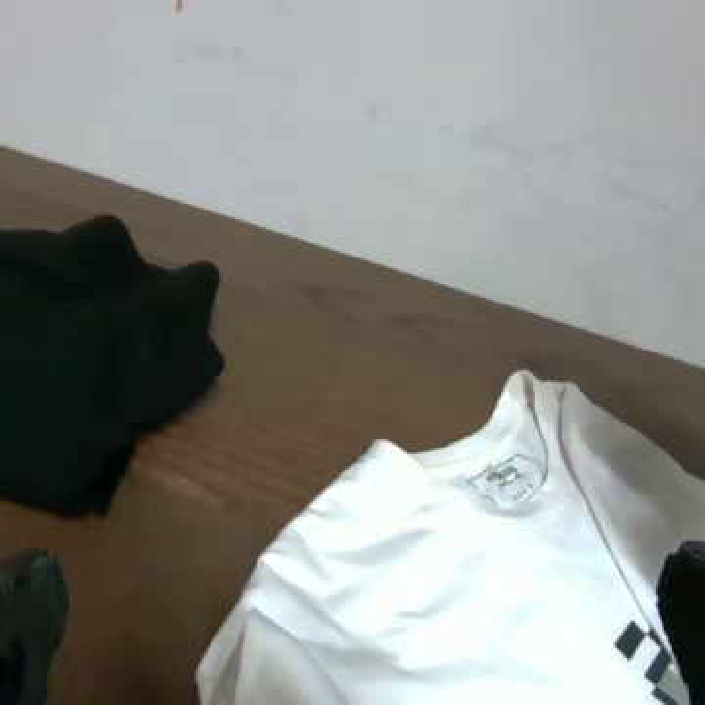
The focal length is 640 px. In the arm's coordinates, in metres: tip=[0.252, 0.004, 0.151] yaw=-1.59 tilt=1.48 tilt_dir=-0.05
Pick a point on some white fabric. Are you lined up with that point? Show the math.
White fabric: pixel (453, 584)
Spot straight below the gripper: below the image
Gap right in the image ≈ 0.100 m
Gap up in the image ≈ 0.144 m
Image right, in the arm's axes = (cos(yaw), sin(yaw)) = (cos(-1.59), sin(-1.59)) = (-0.019, -1.000)
Image up, in the arm's axes = (-sin(yaw), cos(yaw)) = (1.000, -0.019)
Move = gap right · image right + gap up · image up = 0.100 · (-0.019, -1.000) + 0.144 · (1.000, -0.019) = (0.142, -0.103) m
Target = tip + move = (0.252, 0.004) + (0.142, -0.103) = (0.394, -0.099) m
Distance to move = √(0.142² + (-0.103)²) = 0.175 m
Lined up (within 0.02 m)? 0.175 ≥ 0.02, so no
